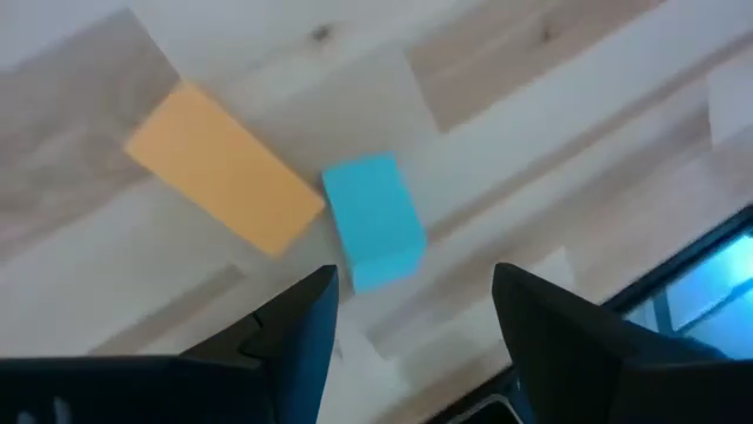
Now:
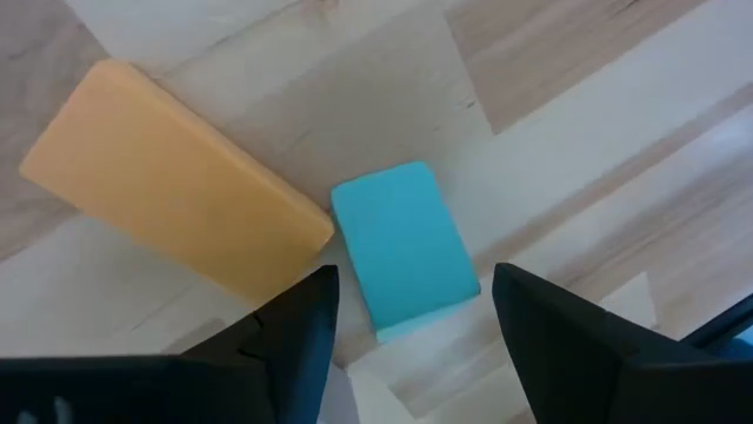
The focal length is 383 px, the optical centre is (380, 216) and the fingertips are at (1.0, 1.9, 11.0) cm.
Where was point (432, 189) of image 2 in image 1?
[393, 173]
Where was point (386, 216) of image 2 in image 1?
[361, 191]
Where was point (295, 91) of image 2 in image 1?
[297, 100]
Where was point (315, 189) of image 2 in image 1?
[309, 171]
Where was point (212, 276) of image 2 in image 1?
[238, 226]
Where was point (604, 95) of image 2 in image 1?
[524, 108]
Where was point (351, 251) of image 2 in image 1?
[336, 217]
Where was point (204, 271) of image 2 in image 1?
[232, 226]
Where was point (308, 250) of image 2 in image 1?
[306, 218]
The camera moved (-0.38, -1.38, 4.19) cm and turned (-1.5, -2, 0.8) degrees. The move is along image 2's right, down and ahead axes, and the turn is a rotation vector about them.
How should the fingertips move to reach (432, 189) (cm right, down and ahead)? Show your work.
In image 1: (393, 173)
Lens distortion: small
With the camera's turn undone = (393, 173) rotated by (1.5, 2, -0.8) degrees = (406, 162)
Shift in y = 162 - 189 = -27 px
Pixels from centre = 162 - 216 = -54 px
Depth = (focal length · move down - pixels from centre · move ahead) / shift = (383 · (-1.38) - (-54) · 4.19) / (-27) = (-528.54 - (-226.26)) / (-27) = -302.28 / (-27) = 11.2 cm
Right of the camera = (x - centre x) · depth / focal length = (432 - 380) · 11.2 / 383 = 1.5 cm
Down from the camera = (y - centre y) · depth / focal length = (189 - 216) · 11.2 / 383 = -0.8 cm
Offset = (right, down, depth) - fingertips = (1.5, -0.8, 11.2) - (1.0, 1.9, 11.0) = (0.5, -2.7, 0.2) cm
Between the fingers? no
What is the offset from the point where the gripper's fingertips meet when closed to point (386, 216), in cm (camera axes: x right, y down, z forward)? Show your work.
In image 1: (361, 191)
Lens distortion: small
With the camera's turn undone = (361, 191) rotated by (1.5, 2, -0.8) degrees = (374, 181)
Shift in y = 181 - 216 = -35 px
Pixels from centre = 181 - 216 = -35 px
Depth = (focal length · move down - pixels from centre · move ahead) / shift = (383 · (-1.38) - (-35) · 4.19) / (-35) = (-528.54 - (-146.65)) / (-35) = -381.89 / (-35) = 10.9 cm
Right of the camera = (x - centre x) · depth / focal length = (386 - 380) · 10.9 / 383 = 0.2 cm
Down from the camera = (y - centre y) · depth / focal length = (216 - 216) · 10.9 / 383 = 0.0 cm
Offset = (right, down, depth) - fingertips = (0.2, 0.0, 10.9) - (1.0, 1.9, 11.0) = (-0.8, -1.9, -0.1) cm
Between the fingers? no
